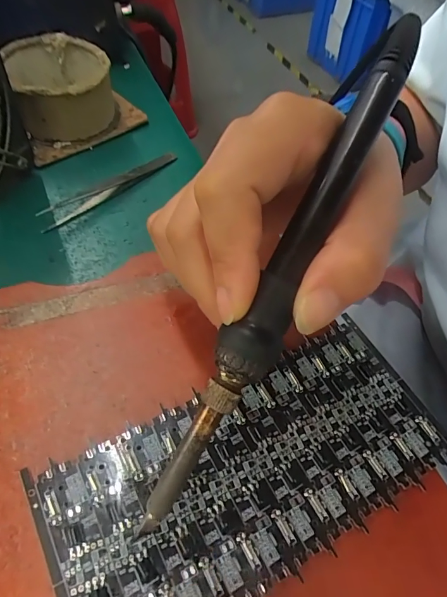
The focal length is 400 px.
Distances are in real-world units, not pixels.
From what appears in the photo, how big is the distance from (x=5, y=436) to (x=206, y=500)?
8.6 cm

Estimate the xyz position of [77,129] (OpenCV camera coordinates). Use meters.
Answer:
(-0.118, -0.136, 0.323)

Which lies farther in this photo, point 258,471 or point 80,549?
point 258,471

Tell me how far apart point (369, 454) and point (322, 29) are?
2181 millimetres

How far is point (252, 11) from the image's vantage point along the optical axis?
2.335 metres

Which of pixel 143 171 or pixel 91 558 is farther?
pixel 143 171

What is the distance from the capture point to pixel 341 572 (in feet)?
0.472

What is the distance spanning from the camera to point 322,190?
0.466 ft

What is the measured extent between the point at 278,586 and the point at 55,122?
330 mm

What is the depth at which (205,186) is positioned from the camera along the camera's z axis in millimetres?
120

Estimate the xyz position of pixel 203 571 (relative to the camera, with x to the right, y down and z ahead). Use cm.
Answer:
(-0.7, 9.7, 13.9)

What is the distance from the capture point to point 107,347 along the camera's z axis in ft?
0.622

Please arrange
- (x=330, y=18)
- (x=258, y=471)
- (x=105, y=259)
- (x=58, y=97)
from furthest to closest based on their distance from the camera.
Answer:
(x=330, y=18) → (x=58, y=97) → (x=105, y=259) → (x=258, y=471)

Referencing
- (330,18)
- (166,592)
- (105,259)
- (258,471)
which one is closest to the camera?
(166,592)

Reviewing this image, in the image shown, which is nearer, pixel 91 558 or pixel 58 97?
pixel 91 558

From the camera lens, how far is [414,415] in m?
0.181

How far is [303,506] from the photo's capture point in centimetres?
15.5

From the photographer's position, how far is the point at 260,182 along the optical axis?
11.9cm

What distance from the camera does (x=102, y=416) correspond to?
17.0cm

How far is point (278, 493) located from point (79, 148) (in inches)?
11.71

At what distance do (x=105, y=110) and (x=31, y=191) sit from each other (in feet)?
0.307

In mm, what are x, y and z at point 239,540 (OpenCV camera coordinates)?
(6, 90, 146)

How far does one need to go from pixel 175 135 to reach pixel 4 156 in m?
0.147
